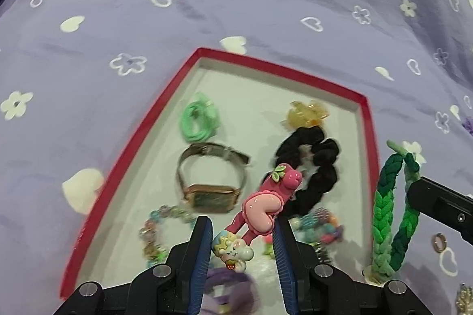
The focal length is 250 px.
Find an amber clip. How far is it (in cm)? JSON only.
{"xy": [305, 113], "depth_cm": 23.8}
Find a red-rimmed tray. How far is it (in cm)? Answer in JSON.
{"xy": [370, 145], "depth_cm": 23.3}
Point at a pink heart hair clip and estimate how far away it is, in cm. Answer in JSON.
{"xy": [261, 214], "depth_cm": 11.7}
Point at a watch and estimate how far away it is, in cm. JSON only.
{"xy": [212, 189], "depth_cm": 17.6}
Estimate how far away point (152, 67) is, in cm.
25.7
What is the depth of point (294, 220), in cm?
19.1
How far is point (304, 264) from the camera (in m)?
0.083
